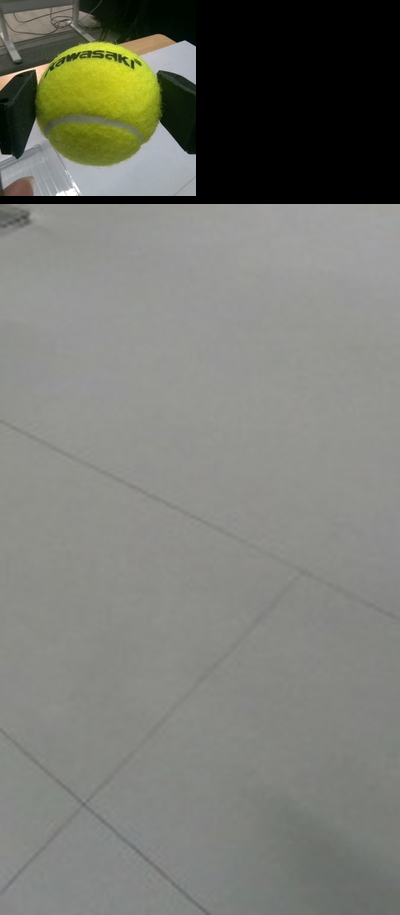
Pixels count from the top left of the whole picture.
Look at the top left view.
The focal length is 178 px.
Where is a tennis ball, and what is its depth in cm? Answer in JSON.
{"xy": [98, 101], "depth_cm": 8.0}
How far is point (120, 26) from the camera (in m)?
1.88
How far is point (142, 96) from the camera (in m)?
0.09
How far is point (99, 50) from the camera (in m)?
0.09
